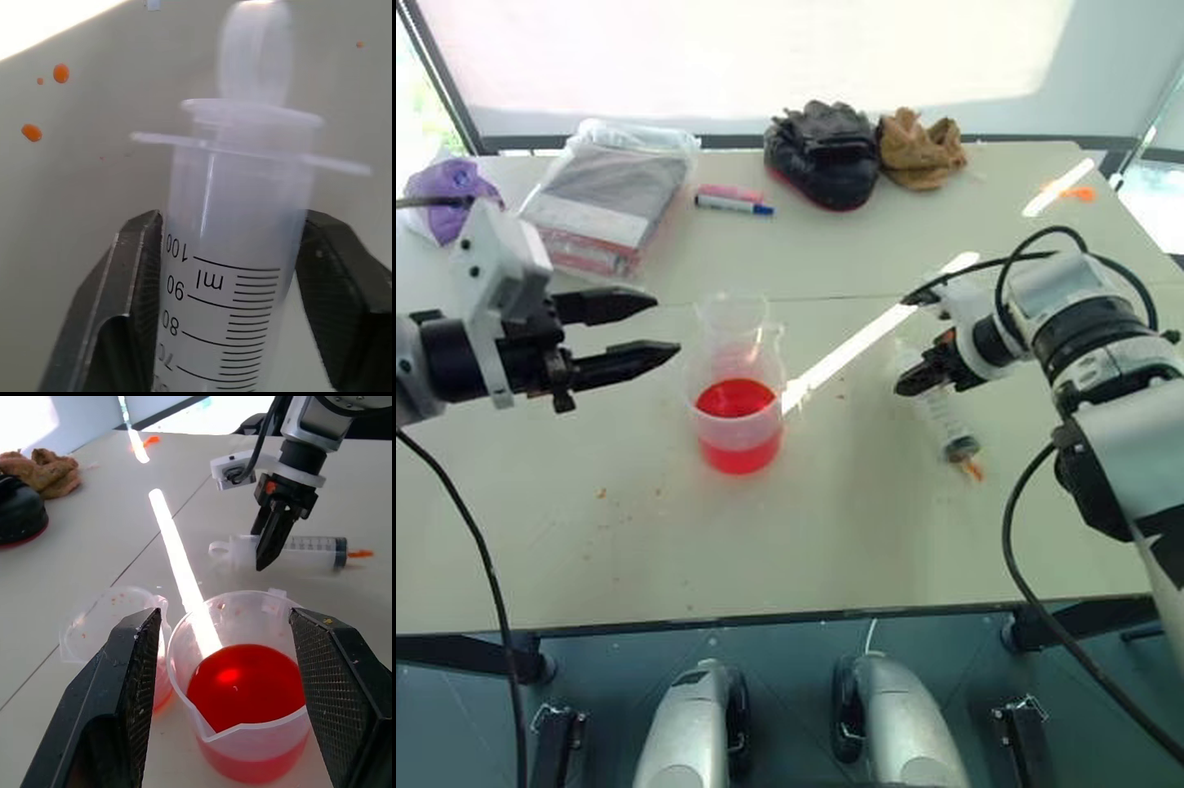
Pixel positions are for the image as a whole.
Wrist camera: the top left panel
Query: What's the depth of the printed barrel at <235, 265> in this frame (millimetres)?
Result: 80 mm
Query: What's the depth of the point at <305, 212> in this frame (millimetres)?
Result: 86 mm
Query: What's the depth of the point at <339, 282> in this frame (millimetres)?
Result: 67 mm
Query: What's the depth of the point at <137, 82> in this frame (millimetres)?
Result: 103 mm
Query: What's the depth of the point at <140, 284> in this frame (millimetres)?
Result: 66 mm
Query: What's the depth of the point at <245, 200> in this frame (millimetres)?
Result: 78 mm
